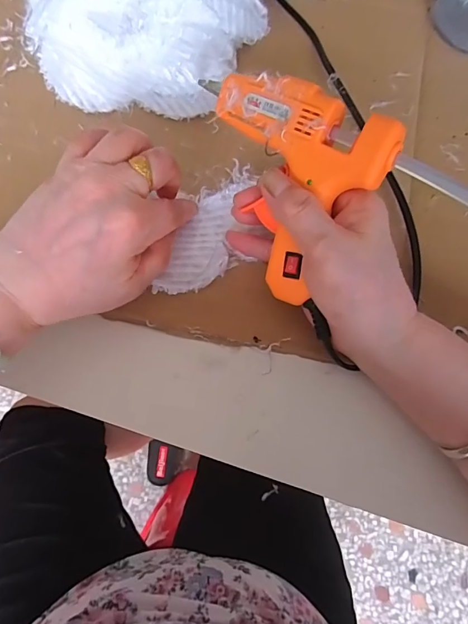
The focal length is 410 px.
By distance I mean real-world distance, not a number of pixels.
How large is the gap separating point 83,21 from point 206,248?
189mm

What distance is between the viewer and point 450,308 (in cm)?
28.2

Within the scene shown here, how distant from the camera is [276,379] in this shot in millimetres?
274

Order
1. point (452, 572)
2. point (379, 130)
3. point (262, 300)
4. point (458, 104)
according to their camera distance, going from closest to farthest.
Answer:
point (379, 130), point (262, 300), point (458, 104), point (452, 572)

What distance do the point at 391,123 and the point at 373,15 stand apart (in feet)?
0.783

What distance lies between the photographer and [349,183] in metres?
0.224

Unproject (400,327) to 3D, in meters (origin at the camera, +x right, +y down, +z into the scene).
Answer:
(0.088, 0.008, 0.219)

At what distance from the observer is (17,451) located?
1.616 ft

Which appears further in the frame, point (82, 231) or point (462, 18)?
point (462, 18)

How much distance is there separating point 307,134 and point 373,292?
9.4 cm

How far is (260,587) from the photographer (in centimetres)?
32.8

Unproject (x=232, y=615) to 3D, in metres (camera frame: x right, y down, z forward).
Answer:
(-0.001, 0.205, 0.280)

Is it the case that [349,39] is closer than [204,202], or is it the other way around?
[204,202]

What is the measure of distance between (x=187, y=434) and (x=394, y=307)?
0.483 ft

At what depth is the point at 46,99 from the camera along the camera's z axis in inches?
13.41

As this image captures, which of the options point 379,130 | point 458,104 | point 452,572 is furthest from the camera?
point 452,572

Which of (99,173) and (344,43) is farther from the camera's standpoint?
(344,43)

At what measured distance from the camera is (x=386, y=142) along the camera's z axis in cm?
21.1

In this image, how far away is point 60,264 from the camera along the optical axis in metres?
0.223

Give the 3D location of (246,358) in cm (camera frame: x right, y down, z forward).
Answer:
(0.8, 3.1, 27.7)

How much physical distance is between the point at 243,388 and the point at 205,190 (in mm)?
146

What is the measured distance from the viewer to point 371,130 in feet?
0.700
